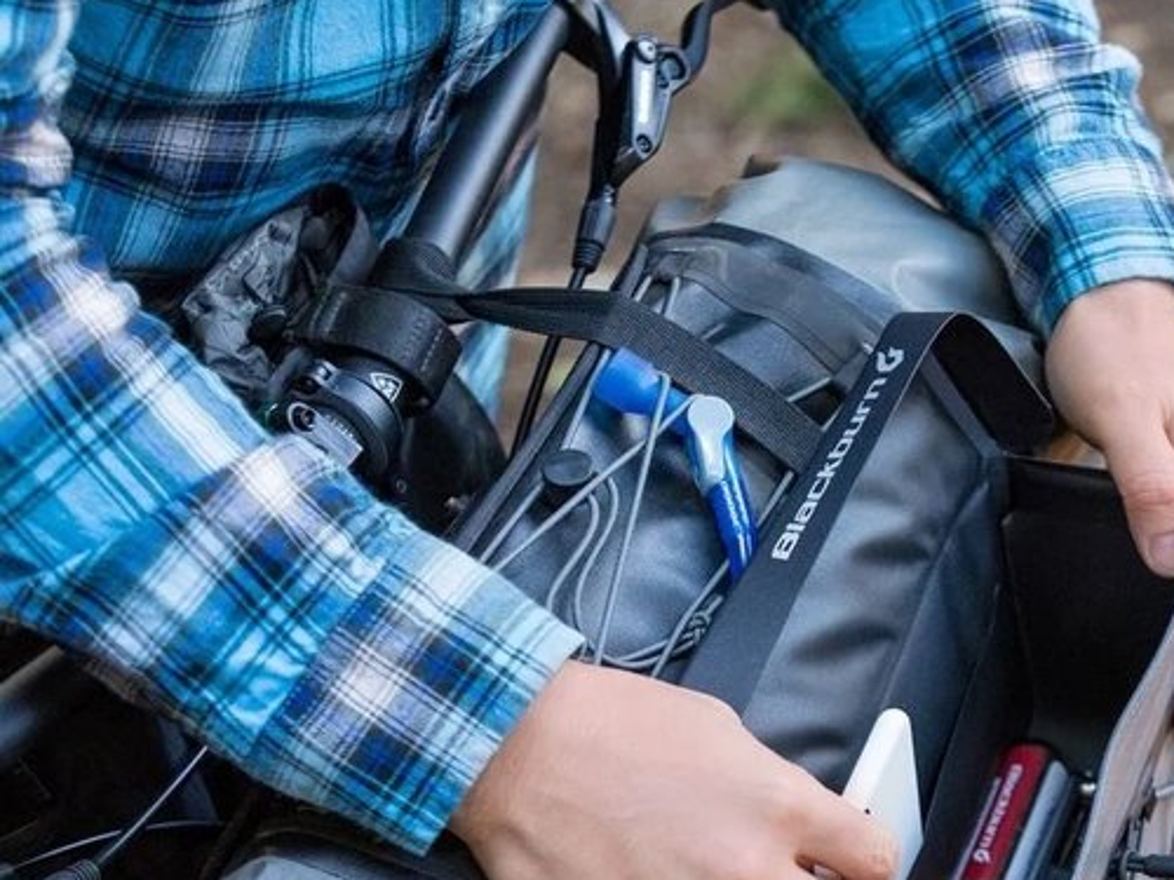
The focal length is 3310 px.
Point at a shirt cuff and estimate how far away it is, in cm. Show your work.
Position in the image: (412, 693)
Endpoints: (315, 801), (510, 585)
Span in the image = sqrt((510 - 315)^2 + (801 - 585)^2) = 291 px
Physical span ≈ 11.3 cm
Distance from the camera = focal length * physical span / span in the image = 3310 * 11.3 / 291 = 128.5 cm
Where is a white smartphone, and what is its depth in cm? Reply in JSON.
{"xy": [902, 820], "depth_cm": 140.7}
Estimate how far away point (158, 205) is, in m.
1.416
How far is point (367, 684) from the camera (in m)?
1.283
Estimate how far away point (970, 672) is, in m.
1.529
